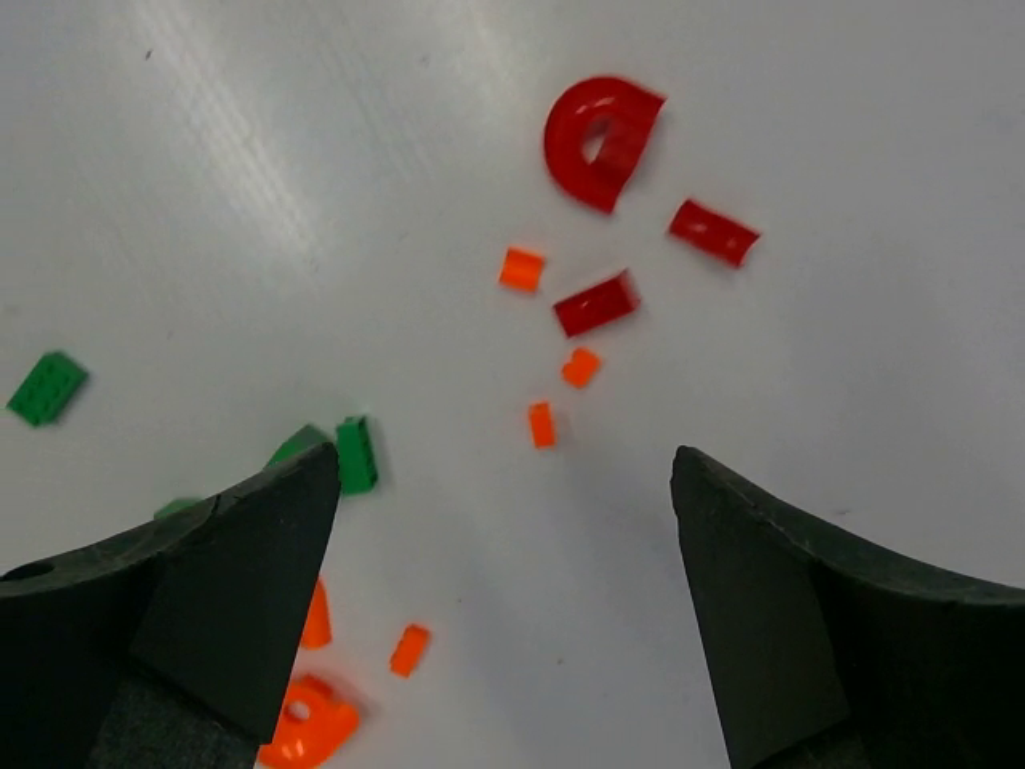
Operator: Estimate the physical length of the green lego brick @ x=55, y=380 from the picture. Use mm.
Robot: 33 mm.
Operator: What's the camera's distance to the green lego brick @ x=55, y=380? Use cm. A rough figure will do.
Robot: 27 cm.
